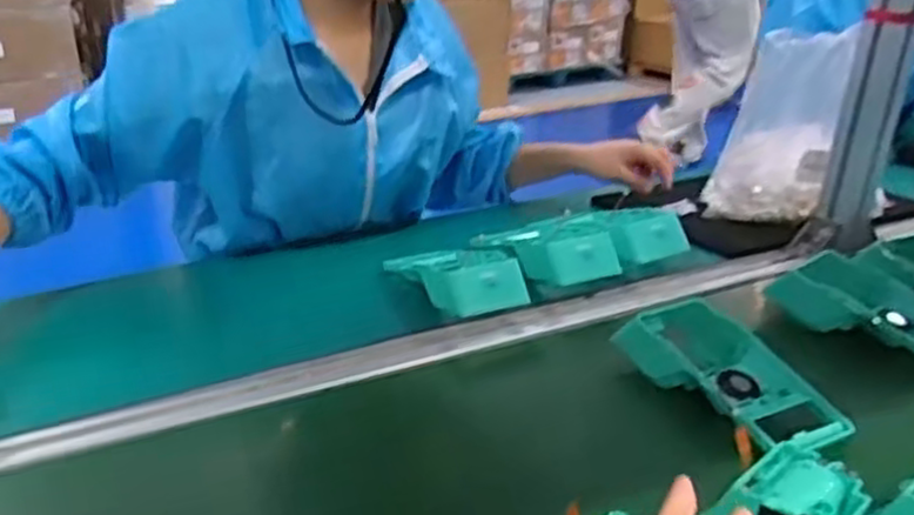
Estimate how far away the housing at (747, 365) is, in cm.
67.2
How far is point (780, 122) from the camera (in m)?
0.927
